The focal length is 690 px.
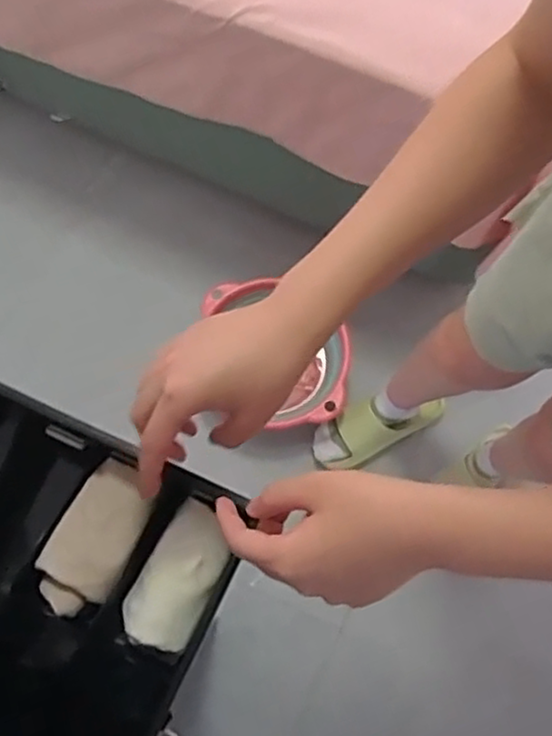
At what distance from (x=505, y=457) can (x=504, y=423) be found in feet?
0.494

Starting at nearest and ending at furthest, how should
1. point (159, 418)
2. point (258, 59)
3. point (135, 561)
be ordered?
point (159, 418), point (135, 561), point (258, 59)

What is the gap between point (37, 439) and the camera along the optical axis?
0.531 meters

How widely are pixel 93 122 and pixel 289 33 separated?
25.42 inches

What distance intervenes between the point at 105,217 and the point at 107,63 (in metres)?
0.419

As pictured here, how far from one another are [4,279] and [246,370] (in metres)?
1.393

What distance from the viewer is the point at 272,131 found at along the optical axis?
3.390 ft

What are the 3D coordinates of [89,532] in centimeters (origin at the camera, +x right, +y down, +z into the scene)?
(-12.8, 11.4, 48.6)

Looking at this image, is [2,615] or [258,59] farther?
[258,59]

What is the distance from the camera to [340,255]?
1.294 feet

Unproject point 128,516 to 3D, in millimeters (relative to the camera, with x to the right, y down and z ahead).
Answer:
(-102, 104, 490)

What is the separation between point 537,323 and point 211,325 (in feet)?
1.097

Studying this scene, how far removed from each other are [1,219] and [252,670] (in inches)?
44.63

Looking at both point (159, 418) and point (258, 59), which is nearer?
point (159, 418)

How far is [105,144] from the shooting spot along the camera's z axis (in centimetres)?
139.6

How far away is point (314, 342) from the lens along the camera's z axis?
395mm

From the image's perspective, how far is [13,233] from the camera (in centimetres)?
162.5

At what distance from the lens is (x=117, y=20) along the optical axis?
964 millimetres

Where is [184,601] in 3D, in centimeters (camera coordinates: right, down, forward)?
(-6.0, 15.6, 46.9)

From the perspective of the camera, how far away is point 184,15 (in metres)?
0.887

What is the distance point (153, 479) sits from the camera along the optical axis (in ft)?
1.372

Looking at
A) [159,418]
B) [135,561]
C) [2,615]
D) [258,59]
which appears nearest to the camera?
[159,418]
